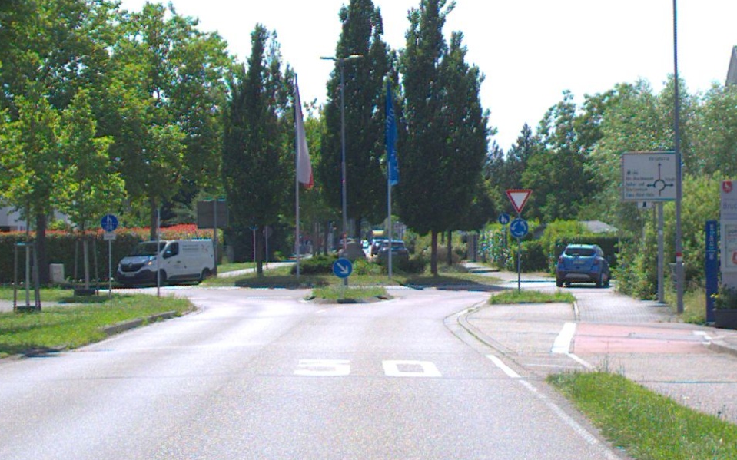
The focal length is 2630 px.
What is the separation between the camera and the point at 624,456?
18.1 meters

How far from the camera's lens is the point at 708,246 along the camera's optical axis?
234ft

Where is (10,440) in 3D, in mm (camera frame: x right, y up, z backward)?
(-2647, -1544, -19444)

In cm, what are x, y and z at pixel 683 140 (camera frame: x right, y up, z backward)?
(950, 267, -7930)

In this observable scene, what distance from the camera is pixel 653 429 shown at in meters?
19.8

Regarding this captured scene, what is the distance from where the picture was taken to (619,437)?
19.9 m

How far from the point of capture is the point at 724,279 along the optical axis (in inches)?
2452

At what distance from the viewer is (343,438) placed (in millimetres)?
19396

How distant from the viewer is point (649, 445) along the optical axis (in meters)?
18.9

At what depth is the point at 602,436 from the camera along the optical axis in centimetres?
1982

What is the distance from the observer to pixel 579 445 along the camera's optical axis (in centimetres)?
1913
